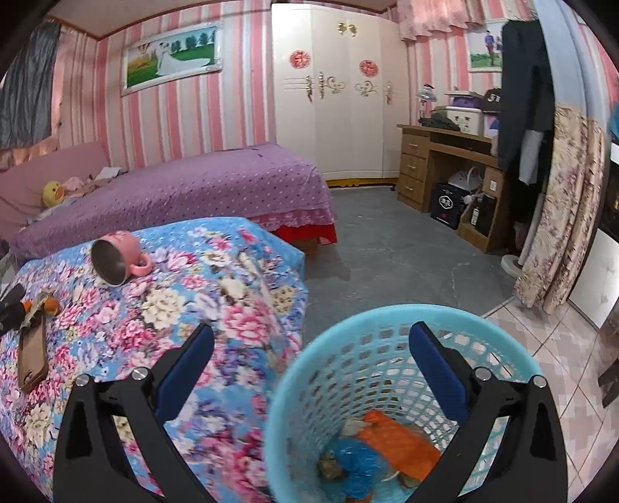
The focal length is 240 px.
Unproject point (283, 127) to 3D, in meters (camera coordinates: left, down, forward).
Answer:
(0.260, -1.228, 2.076)

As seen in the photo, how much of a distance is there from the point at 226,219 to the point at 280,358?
300 mm

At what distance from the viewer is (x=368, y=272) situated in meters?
1.16

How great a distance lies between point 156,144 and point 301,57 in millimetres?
1959

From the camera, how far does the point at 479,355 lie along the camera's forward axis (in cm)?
19.7

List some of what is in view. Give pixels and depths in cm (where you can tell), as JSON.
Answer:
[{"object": "light-blue basket", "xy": [294, 387], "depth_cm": 15.8}, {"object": "wooden desk", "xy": [437, 163], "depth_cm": 167.0}, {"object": "orange wrapper", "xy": [399, 441], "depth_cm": 24.5}, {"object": "blue wrapper", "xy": [354, 461]}, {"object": "purple bed", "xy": [174, 190], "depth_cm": 88.7}]

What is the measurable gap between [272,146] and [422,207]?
1431 millimetres

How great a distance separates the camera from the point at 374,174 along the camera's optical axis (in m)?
2.57

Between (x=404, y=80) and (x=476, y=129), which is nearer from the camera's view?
(x=476, y=129)

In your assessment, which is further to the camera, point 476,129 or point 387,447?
point 476,129

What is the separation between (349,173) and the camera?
8.172 feet

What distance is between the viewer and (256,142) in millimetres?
2623

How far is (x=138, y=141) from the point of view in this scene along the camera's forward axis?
2133 millimetres

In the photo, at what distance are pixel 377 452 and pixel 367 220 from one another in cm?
164.0

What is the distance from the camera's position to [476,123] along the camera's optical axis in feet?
4.34

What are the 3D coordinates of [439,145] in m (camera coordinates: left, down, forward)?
(-0.986, -0.825, 1.487)

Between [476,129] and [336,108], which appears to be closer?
[476,129]

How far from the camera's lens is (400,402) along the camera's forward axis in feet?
0.93
